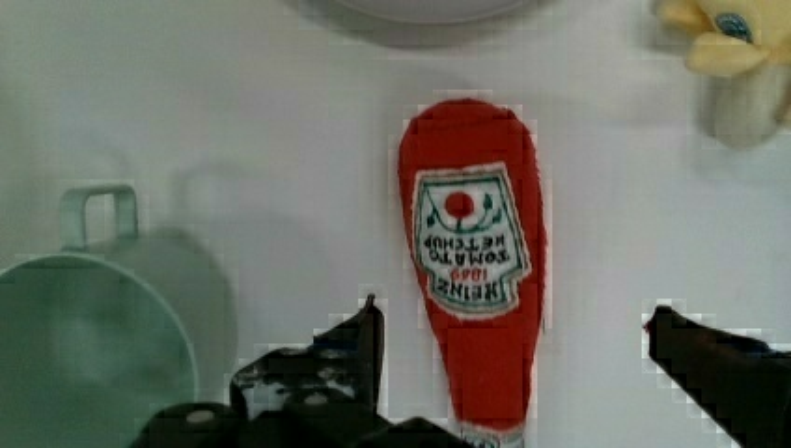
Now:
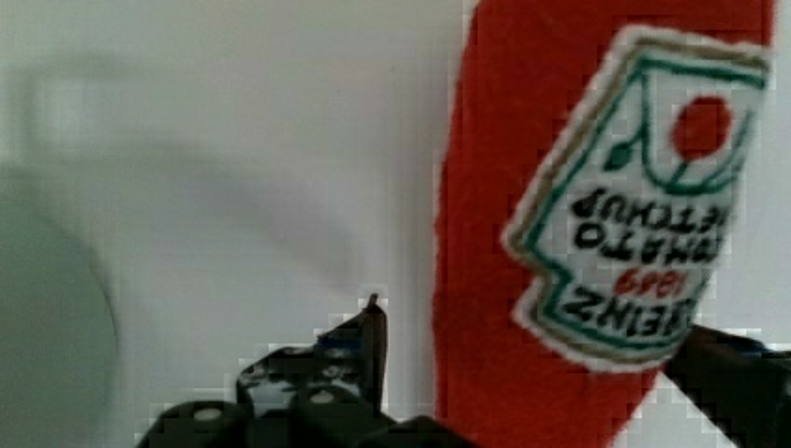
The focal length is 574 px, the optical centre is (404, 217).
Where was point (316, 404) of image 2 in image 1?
on the gripper
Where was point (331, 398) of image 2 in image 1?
on the gripper
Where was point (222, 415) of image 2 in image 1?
on the gripper
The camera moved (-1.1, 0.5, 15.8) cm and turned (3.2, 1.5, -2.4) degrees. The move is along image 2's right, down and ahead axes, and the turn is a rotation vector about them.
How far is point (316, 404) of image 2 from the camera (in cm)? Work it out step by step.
Same point in image 1: it moves with the camera, so can't triangulate
Estimated depth ≈ 10.0 cm
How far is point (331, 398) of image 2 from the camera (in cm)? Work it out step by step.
Same point in image 1: it moves with the camera, so can't triangulate
Estimated depth ≈ 10.2 cm
